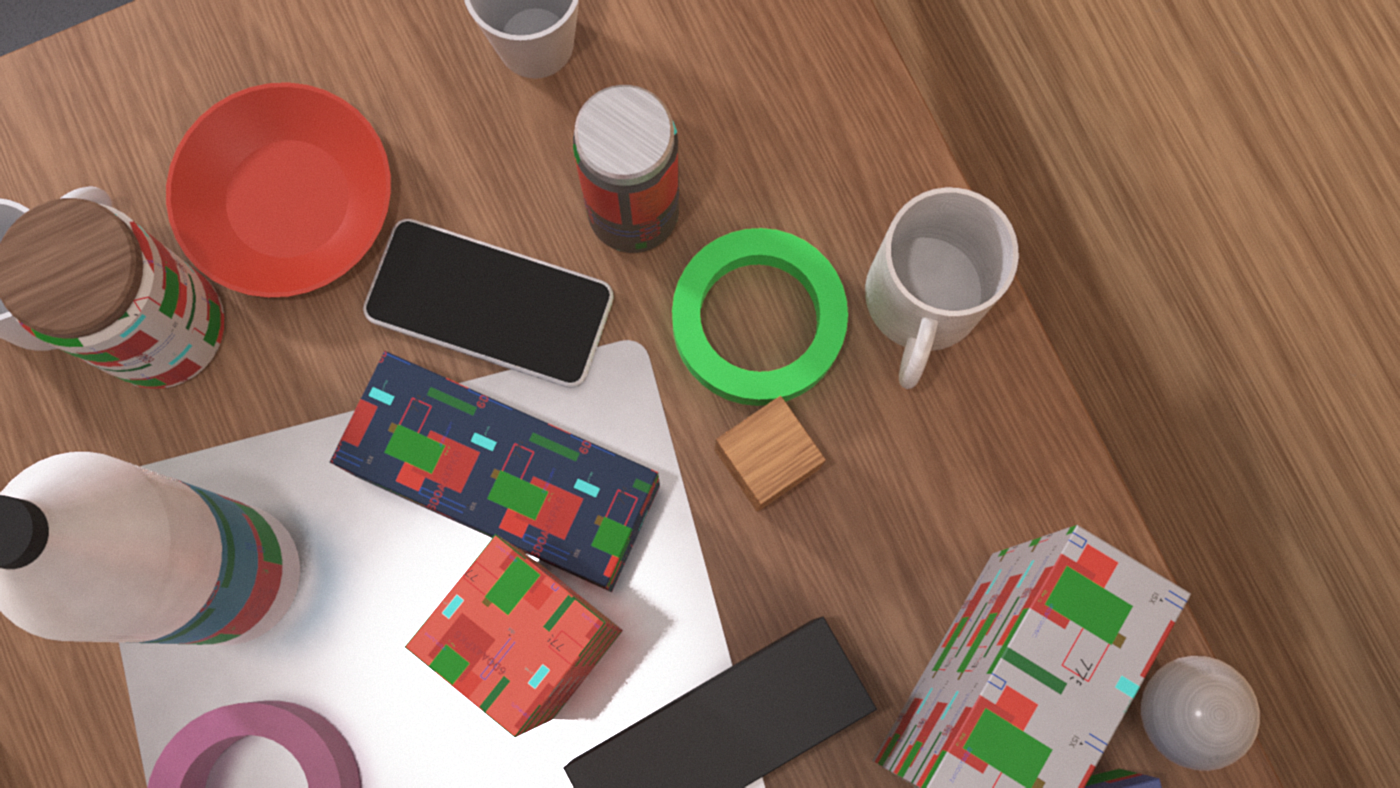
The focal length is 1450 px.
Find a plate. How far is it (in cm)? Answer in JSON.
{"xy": [278, 189], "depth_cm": 94.5}
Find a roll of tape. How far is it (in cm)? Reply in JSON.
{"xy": [777, 256], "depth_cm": 91.9}
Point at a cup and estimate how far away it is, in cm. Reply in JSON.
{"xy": [528, 20], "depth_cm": 96.8}
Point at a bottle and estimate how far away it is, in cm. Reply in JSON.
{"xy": [138, 557], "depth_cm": 65.9}
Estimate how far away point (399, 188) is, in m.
0.950
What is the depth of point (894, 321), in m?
0.897
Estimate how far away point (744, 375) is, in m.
0.905
